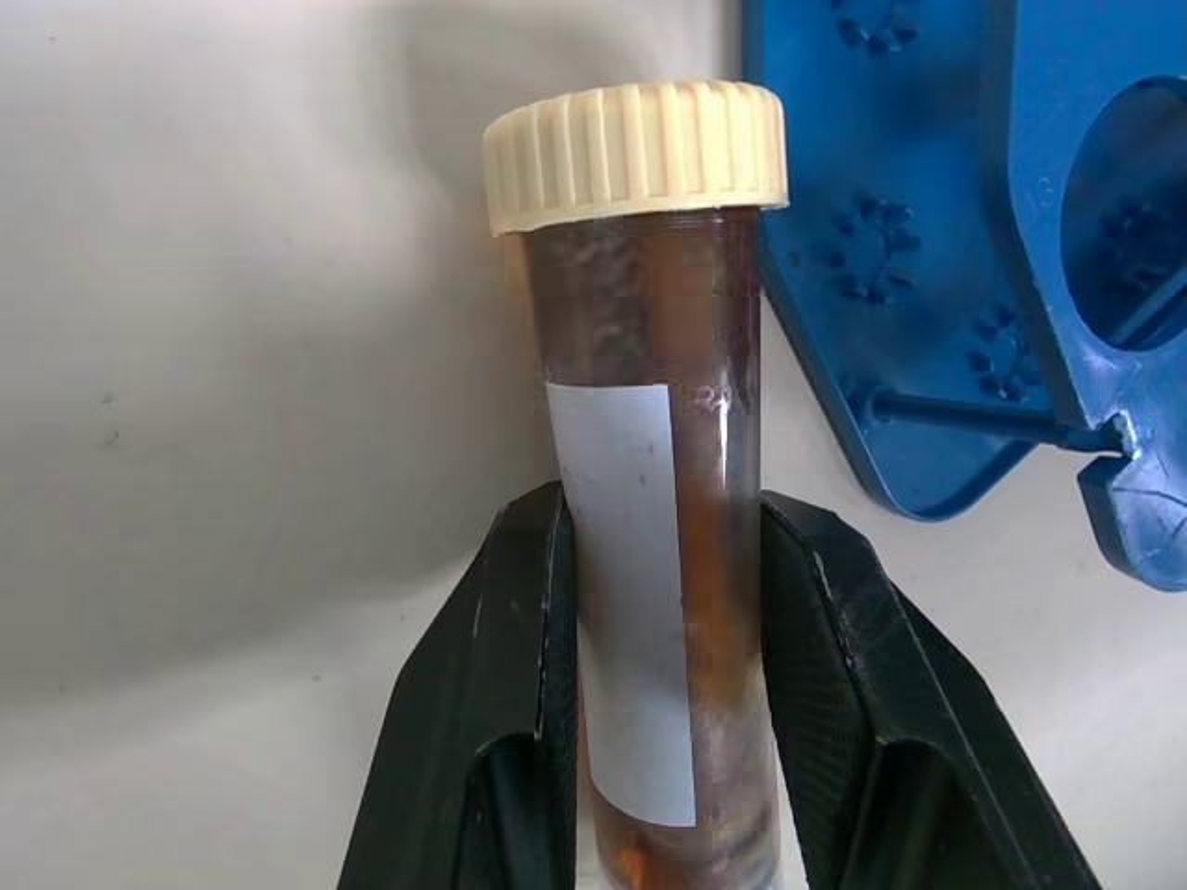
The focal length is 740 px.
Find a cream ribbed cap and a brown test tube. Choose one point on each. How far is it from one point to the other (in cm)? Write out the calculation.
Cream ribbed cap: at (633, 152), depth ≈ 7.1 cm
Brown test tube: at (651, 555), depth ≈ 8.2 cm
Offset in the image plane ≈ 4.1 cm
Depth offset = 8.2 - 7.1 = 1.1 cm
Total distance = √(offset in the image plane² + depth offset²) = √(4.1² + 1.1²) = 4.2 cm
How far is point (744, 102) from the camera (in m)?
0.073
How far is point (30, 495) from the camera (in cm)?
8.4
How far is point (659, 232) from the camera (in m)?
0.074
